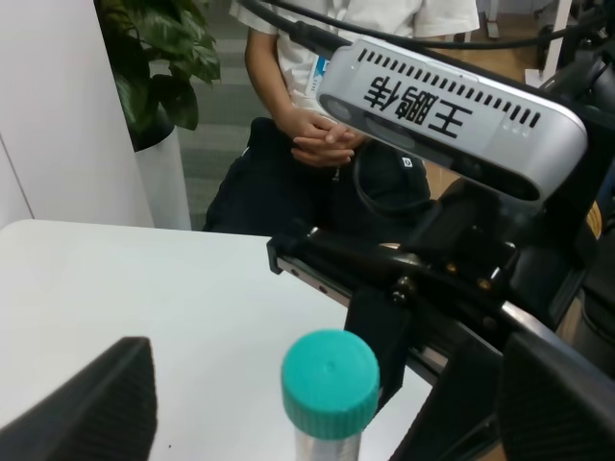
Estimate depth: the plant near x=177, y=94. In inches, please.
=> Around 49.1 inches.
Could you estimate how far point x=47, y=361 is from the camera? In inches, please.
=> Looks like 21.6 inches.
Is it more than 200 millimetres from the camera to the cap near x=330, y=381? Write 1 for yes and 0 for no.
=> 0
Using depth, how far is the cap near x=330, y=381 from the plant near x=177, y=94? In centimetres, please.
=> It's about 120.8 centimetres.
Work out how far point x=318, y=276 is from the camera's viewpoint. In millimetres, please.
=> The camera is 236 millimetres from point x=318, y=276.
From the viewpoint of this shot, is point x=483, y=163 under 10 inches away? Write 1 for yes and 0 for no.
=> 1
